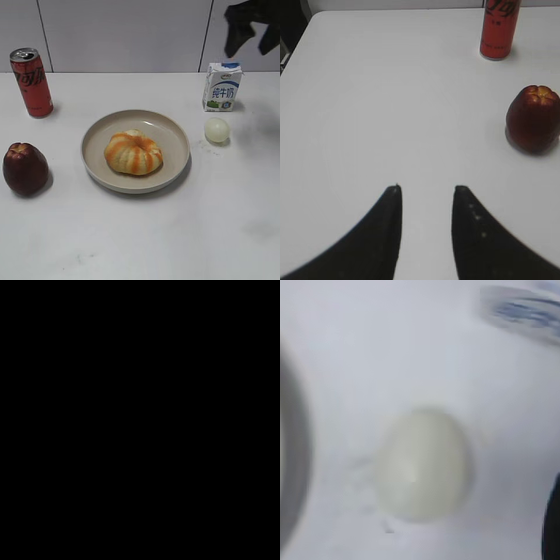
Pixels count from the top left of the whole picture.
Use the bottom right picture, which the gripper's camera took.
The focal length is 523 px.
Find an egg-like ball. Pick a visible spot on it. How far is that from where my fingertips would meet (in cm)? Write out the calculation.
Where the fingertips would meet: at (408, 521), depth ~ 12.1 cm
Egg-like ball: at (424, 464), depth ~ 30.6 cm
Ahead = object depth - fingertip depth = 30.6 - 12.1 = 18.5 cm
Right of the fingertips ~ 0.8 cm
Down from the fingertips ~ 0.6 cm
Straight-line distance = sqrt(ahead**2 + right**2 + down**2) = sqrt(18.5**2 + 0.8**2 + 0.6**2) = 18.5 cm
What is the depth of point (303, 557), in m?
0.331
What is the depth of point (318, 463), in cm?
32.0
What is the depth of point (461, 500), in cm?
31.0
